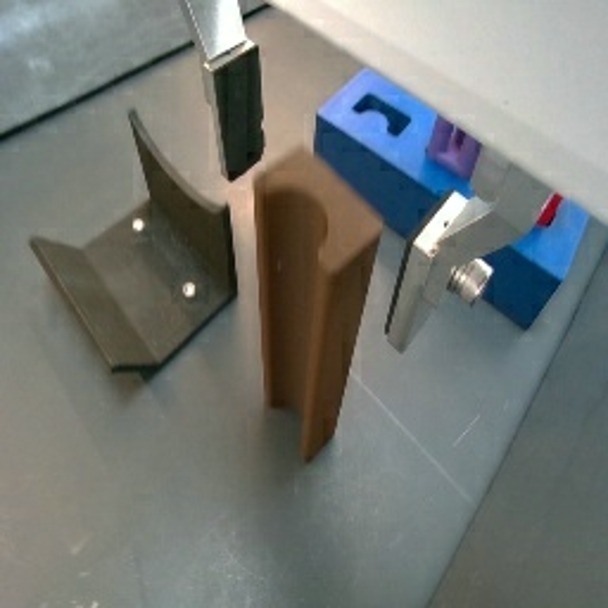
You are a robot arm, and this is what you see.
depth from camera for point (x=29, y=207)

Close to 346 mm.

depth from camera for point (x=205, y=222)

Close to 276 mm.

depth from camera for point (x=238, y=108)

Close to 133 mm.

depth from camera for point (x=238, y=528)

Close to 229 mm.

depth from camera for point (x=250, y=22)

Close to 527 mm.

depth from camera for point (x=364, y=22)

Close to 82 mm.

